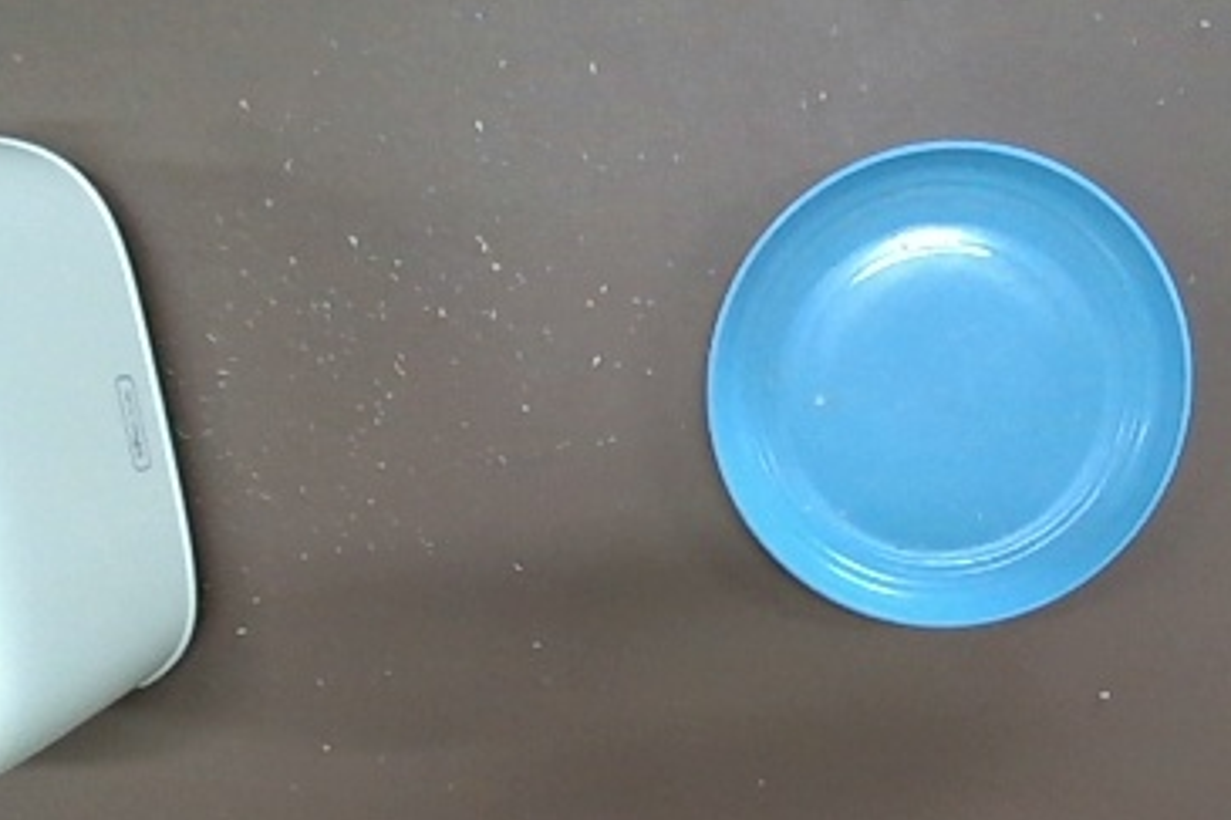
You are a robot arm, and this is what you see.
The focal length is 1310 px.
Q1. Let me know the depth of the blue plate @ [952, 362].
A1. About 54.8 cm.

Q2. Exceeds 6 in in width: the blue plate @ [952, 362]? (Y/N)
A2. Y

